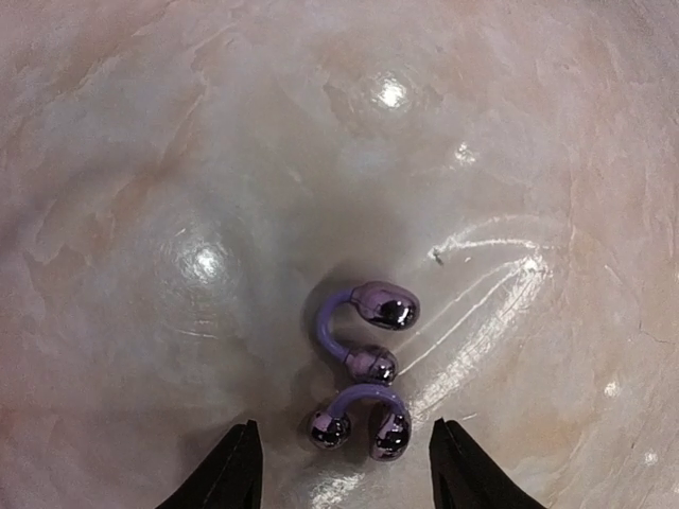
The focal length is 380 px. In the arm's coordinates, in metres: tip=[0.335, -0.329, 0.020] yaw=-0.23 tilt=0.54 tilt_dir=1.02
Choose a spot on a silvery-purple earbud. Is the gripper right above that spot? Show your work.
Silvery-purple earbud: at (331, 424)
Where the gripper would land: (342, 433)
Offset right in the picture ≈ -0.003 m
Offset up in the picture ≈ 0.002 m
Picture right, in the arm's axes = (cos(yaw), sin(yaw)) = (cos(-0.23), sin(-0.23)) = (0.974, -0.228)
Picture up, in the arm's axes = (-sin(yaw), cos(yaw)) = (0.228, 0.974)
Move = offset right · picture right + offset up · picture up = -0.003 · (0.974, -0.228) + 0.002 · (0.228, 0.974) = (-0.002, 0.003) m
New position = tip + move = (0.335, -0.329) + (-0.002, 0.003) = (0.333, -0.326) m
Distance to move = √((-0.002)² + 0.003²) = 0.004 m
Lined up (within 0.02 m)? 0.004 < 0.02, so yes
